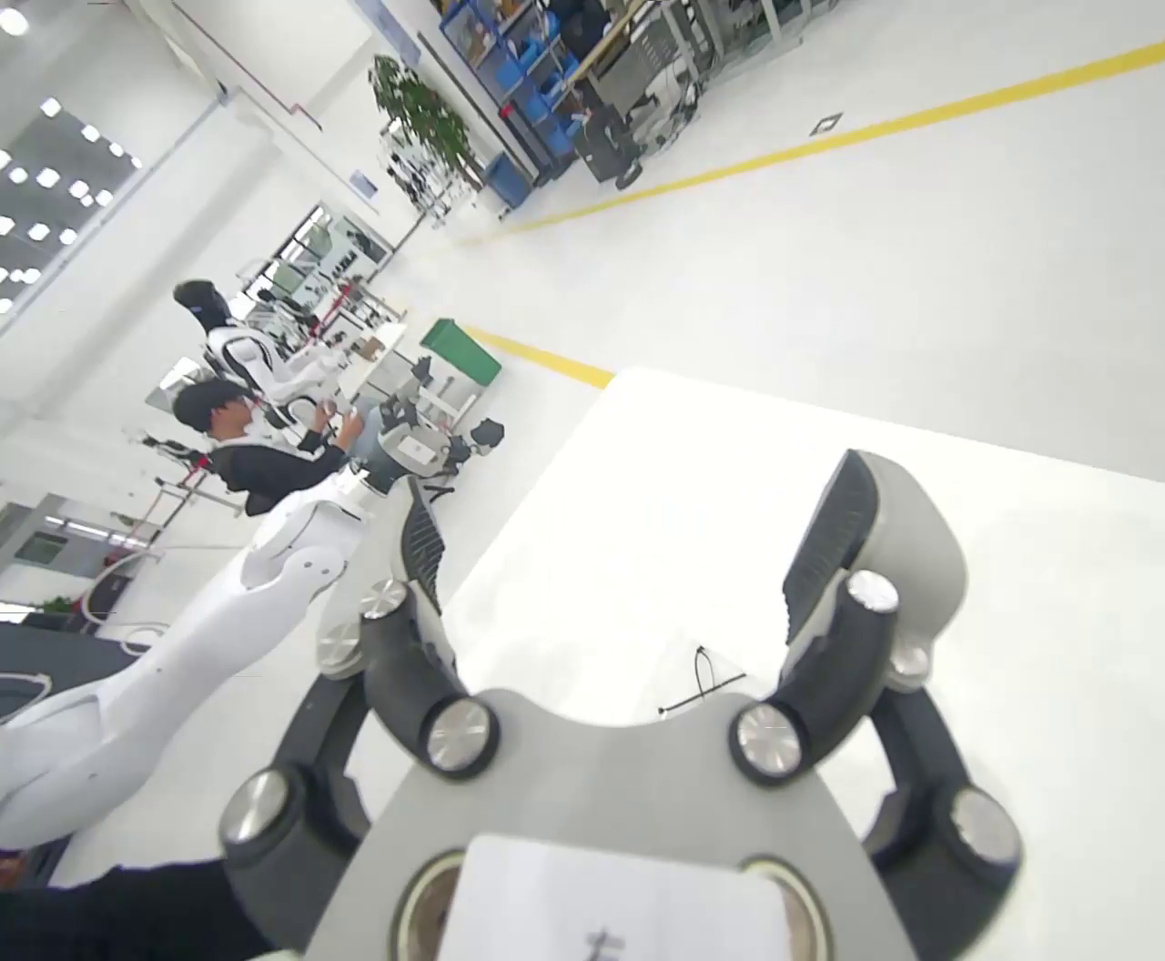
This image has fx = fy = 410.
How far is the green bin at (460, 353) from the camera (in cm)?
256.9
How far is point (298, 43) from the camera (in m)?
4.88
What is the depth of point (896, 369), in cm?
115.3
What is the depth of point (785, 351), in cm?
142.9
